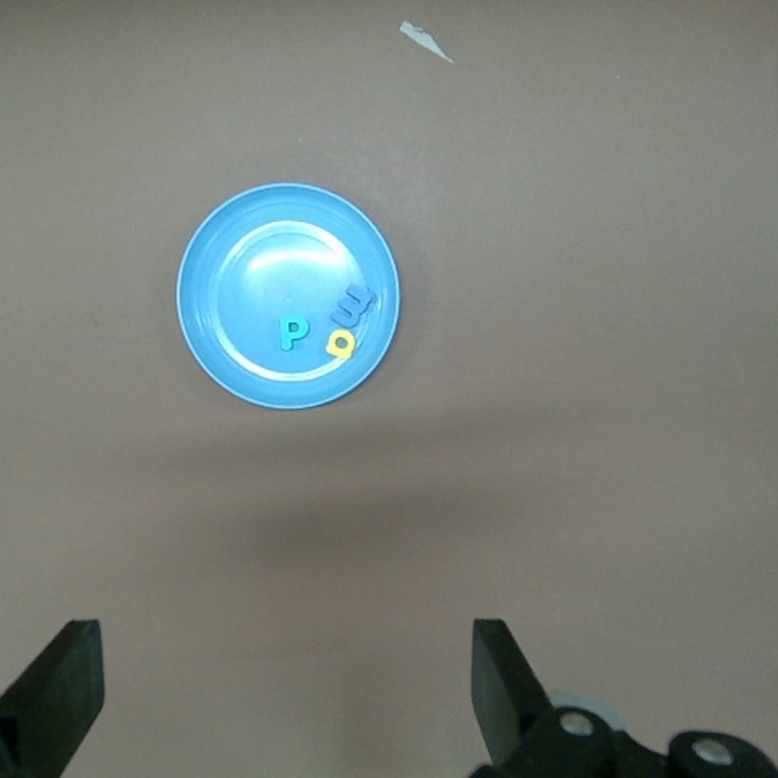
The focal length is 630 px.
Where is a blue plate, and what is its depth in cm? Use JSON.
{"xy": [252, 269], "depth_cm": 57.2}
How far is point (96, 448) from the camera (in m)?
0.606
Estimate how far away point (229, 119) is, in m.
0.555
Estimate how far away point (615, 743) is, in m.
0.100
